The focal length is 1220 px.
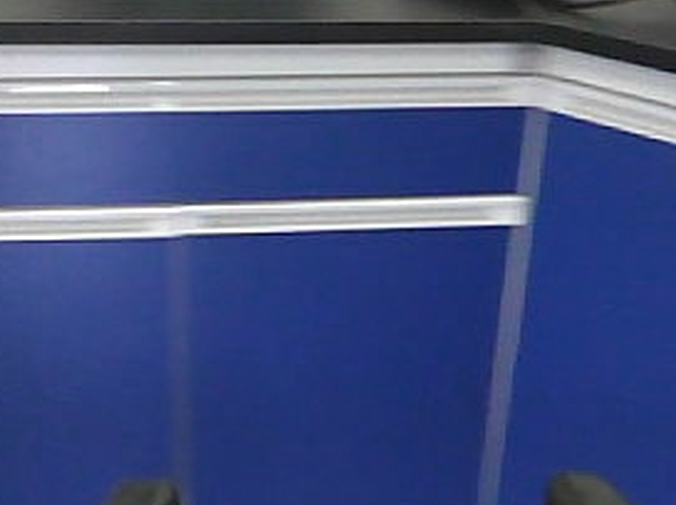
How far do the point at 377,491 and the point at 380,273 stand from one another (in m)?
0.332

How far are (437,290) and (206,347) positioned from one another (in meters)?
0.287

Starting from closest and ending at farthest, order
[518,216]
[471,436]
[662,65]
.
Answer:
[662,65], [518,216], [471,436]

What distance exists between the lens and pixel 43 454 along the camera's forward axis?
152.0 cm

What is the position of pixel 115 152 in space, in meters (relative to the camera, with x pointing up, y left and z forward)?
(0.109, 0.243, 1.345)

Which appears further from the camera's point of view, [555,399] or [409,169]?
[555,399]

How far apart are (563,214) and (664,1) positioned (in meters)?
0.262

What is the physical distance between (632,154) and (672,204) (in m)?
0.068

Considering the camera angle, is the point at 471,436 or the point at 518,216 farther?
the point at 471,436

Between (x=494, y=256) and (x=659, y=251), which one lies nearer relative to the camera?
(x=659, y=251)

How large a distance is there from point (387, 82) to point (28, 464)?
2.134 ft

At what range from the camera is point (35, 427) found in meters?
1.499

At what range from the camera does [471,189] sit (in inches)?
56.12

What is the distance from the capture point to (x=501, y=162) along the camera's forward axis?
141.5 centimetres

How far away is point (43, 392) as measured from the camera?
147.7 centimetres

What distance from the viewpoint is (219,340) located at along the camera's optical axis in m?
1.476

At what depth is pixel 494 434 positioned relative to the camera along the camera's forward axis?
1596 mm

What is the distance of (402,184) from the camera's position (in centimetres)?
141.1

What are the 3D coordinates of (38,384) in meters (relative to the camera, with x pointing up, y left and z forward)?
(-0.159, 0.358, 1.471)

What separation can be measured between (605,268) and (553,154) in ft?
0.472

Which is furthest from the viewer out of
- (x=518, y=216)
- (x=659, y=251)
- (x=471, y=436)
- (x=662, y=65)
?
(x=471, y=436)

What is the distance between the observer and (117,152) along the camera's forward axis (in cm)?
134.5

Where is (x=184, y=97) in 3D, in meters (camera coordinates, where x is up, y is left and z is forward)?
(0.166, 0.165, 1.324)
